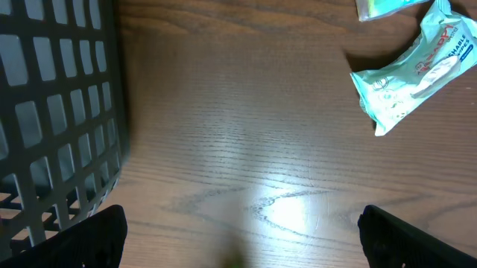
The teal wipes packet near (395, 88) sideways from the fingers: how far?
Answer: 5.5 inches to the right.
Tell me the distance from the viewpoint to the teal wipes packet near (395, 88).
Answer: About 8.5 inches.
